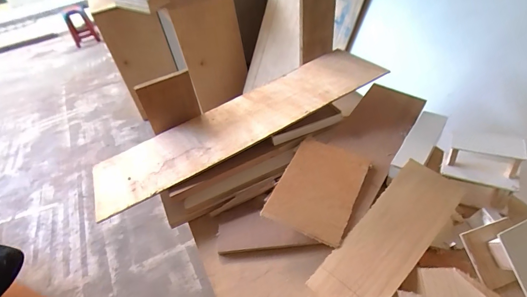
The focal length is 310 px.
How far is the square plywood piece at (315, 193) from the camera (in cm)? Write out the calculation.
Edges: (339, 147), (300, 232)
Actual size ≈ 17.0 cm
Size in the image = √((339 - 300)² + (232 - 147)²) = 94 px
Distance = focal length · actual size / size in the image = 310 · 17.0 / 94 = 56.1 cm
